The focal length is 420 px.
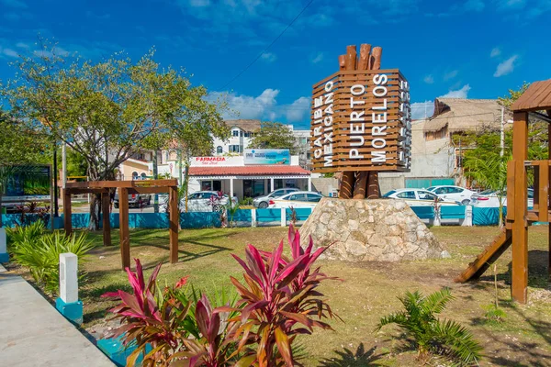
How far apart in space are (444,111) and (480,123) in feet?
19.0

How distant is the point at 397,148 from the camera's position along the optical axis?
10164 millimetres

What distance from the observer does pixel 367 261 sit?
974 cm

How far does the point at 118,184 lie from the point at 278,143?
133 feet

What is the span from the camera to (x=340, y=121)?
10.2 metres

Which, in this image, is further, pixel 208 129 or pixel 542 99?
pixel 208 129

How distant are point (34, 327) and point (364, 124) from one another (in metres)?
7.81

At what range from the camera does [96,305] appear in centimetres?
650

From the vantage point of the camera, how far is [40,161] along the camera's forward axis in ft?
55.4

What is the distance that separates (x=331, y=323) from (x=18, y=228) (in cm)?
936

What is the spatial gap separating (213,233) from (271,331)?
1299cm

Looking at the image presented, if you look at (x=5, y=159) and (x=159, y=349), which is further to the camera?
(x=5, y=159)

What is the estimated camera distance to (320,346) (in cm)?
473

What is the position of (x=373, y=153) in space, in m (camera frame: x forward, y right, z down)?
(10.18, 2.35, -0.72)

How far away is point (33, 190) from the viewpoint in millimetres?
15469

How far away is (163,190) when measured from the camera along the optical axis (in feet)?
31.0

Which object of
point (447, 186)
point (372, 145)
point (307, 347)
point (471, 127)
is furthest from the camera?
point (471, 127)

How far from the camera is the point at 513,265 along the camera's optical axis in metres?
6.30

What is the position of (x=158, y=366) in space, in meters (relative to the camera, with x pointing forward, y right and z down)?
(3.18, -0.88, 1.37)

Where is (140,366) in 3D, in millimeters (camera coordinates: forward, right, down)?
(4207, -1345, 1819)

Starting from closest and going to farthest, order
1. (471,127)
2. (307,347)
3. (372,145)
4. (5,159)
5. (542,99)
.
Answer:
(307,347), (542,99), (372,145), (5,159), (471,127)

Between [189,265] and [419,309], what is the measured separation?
6.22 metres

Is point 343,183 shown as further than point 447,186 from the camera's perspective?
No
